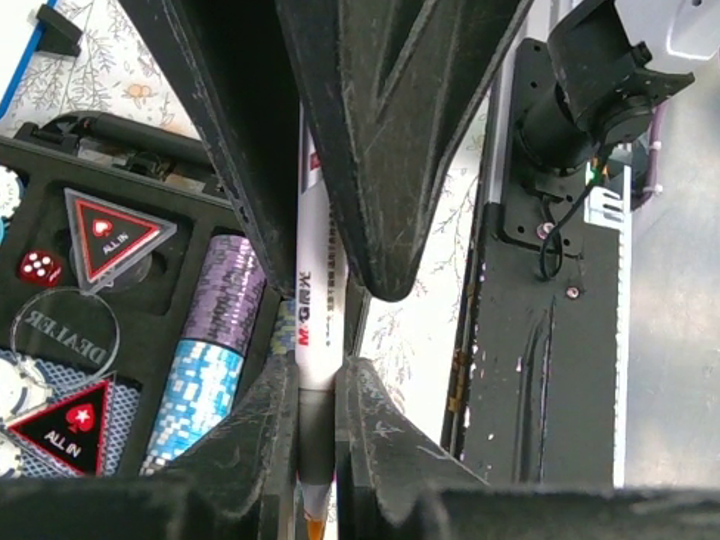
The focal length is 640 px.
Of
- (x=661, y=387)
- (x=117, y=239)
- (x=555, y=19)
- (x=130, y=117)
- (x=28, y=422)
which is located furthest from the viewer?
(x=555, y=19)

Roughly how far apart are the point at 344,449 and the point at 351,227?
0.042m

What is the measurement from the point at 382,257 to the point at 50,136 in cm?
35.6

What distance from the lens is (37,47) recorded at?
1.504 ft

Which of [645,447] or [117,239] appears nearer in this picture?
[117,239]

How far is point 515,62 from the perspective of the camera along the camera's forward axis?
569mm

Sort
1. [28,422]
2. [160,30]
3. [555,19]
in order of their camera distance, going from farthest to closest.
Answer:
[555,19]
[28,422]
[160,30]

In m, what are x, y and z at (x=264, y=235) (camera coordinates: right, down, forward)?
(-0.019, -0.007, 0.127)

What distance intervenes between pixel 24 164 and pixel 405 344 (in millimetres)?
280

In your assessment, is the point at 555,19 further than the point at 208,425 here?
Yes

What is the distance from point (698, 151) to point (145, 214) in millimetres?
497

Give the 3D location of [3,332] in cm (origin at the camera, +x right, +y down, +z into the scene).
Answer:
(-20.2, 3.5, 34.8)

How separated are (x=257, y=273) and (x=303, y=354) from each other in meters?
0.266

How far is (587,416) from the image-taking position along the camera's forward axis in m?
0.479

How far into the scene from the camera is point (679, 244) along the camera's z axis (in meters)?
0.556

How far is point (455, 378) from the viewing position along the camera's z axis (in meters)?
0.477

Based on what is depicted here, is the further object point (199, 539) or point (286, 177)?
point (286, 177)

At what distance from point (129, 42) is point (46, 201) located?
0.560 ft

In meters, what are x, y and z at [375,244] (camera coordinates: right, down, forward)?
(0.003, -0.005, 0.117)

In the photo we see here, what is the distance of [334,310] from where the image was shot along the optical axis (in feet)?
0.415

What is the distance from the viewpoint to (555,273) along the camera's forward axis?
50.7cm

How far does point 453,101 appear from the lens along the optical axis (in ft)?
0.422

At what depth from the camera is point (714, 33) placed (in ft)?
1.261
